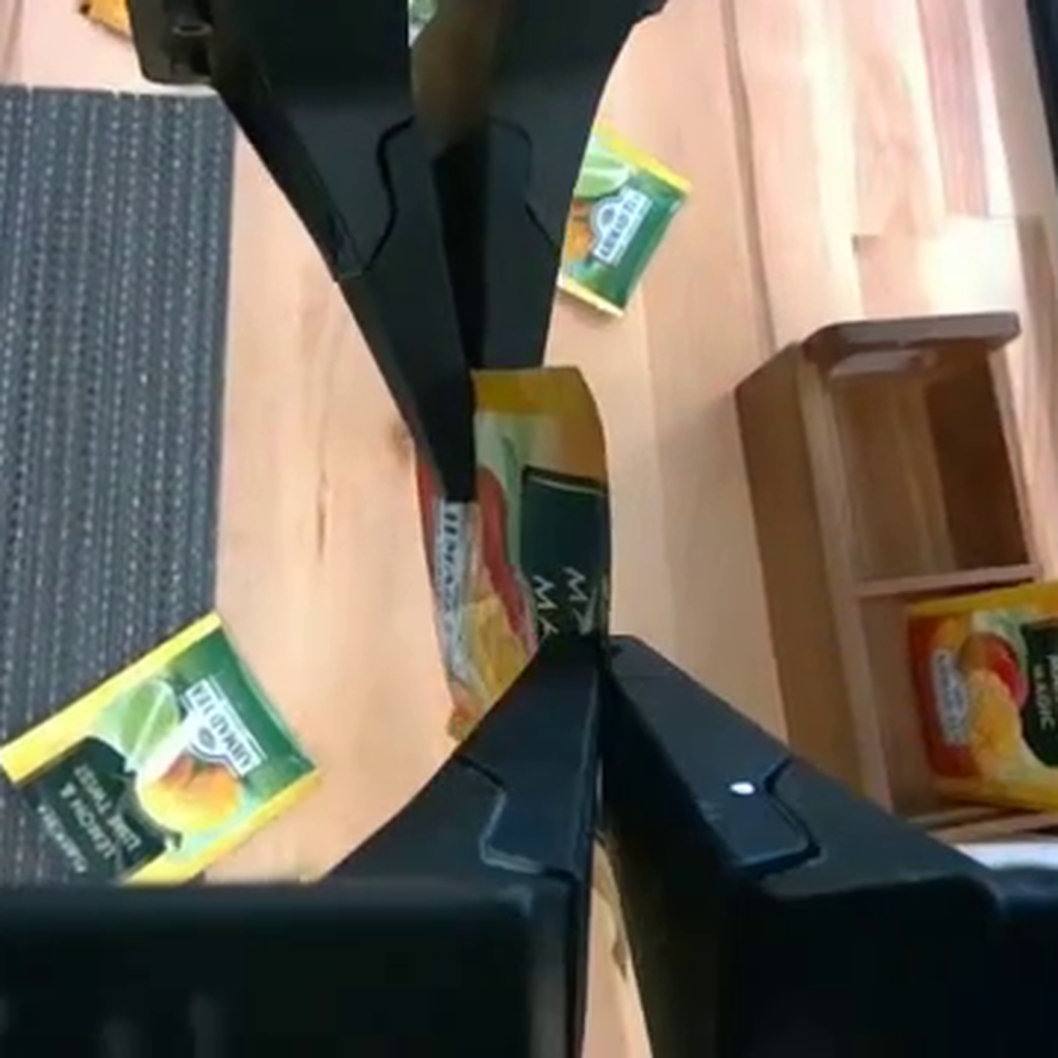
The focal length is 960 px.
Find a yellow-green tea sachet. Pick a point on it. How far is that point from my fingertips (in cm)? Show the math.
Where the fingertips would meet: pixel (612, 682), depth ≈ 10.9 cm
Yellow-green tea sachet: pixel (163, 765), depth ≈ 29.6 cm
Ahead = object depth − fingertip depth = 29.6 − 10.9 = 18.7 cm
Right of the fingertips ≈ -12.1 cm
Down from the fingertips ≈ 5.8 cm
Distance = √(ahead² + right² + down²) = √(18.7² + (-12.1)² + 5.8²) = 23.0 cm
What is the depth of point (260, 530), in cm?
31.8
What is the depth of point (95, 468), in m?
0.313
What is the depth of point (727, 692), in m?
0.335
